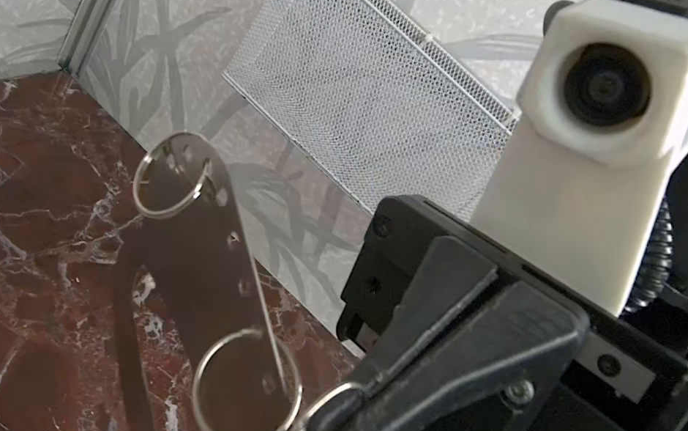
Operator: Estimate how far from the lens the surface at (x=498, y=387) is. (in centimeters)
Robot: Depth: 12.9cm.
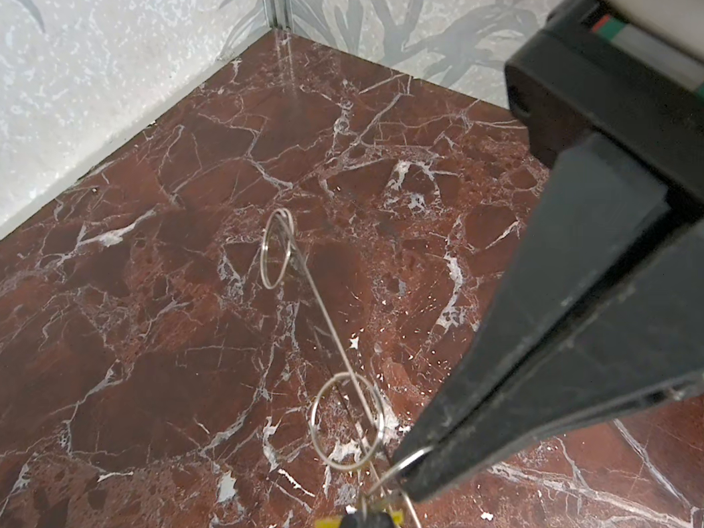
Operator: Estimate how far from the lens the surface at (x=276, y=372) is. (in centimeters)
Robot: Depth: 41.2cm.
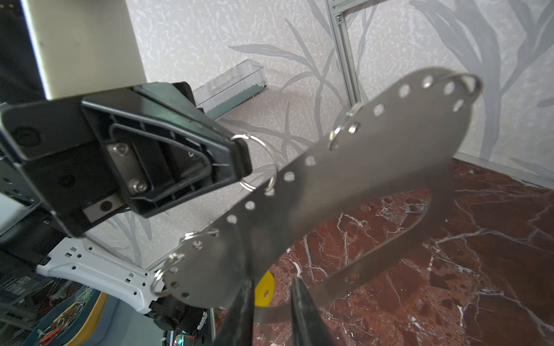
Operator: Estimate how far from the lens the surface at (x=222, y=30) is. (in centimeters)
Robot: Depth: 54.7cm.
